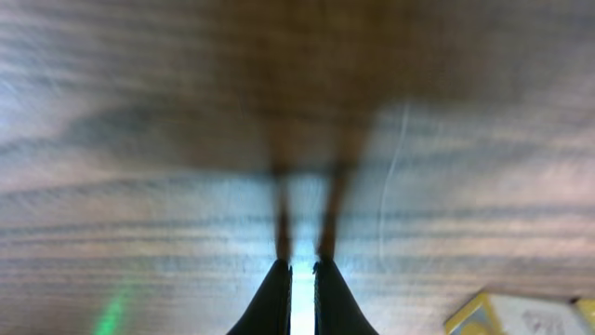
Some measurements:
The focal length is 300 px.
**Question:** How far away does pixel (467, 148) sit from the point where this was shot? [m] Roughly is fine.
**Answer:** approx. 0.07 m

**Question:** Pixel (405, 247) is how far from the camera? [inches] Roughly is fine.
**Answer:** approx. 4 in

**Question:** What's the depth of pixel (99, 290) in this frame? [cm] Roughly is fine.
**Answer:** approx. 12 cm

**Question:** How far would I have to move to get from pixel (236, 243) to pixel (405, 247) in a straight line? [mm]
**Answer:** approx. 51 mm

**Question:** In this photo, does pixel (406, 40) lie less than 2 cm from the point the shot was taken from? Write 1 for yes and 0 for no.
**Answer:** 0

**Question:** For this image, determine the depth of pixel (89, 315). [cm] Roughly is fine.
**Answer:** approx. 13 cm

